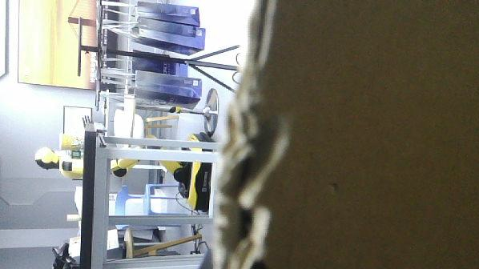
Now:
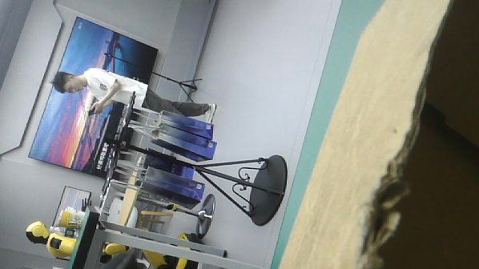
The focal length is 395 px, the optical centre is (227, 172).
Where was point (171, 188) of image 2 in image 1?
[165, 90]
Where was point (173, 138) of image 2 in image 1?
[156, 32]
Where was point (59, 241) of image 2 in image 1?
[70, 163]
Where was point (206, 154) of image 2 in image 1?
[196, 44]
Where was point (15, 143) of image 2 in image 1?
[0, 70]
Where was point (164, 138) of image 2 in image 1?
[146, 34]
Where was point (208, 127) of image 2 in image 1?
[193, 12]
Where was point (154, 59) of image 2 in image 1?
out of view
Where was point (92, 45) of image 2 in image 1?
out of view
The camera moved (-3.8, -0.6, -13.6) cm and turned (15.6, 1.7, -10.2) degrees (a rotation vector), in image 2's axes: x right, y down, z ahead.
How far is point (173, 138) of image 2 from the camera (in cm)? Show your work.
Same point in image 1: (156, 32)
Lens distortion: small
With the camera's turn undone = (156, 32) rotated by (-15.6, -1.7, 10.2) degrees = (164, 133)
Parallax in x = 164 - 173 = -9 px, too small to triangulate
Depth by eye ≈ 282.9 cm
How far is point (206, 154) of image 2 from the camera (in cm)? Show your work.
Same point in image 1: (196, 44)
Lens distortion: small
With the camera's turn undone = (196, 44) rotated by (-15.6, -1.7, 10.2) degrees = (199, 151)
Parallax in x = 199 - 206 = -7 px, too small to triangulate
Depth by eye ≈ 282.8 cm
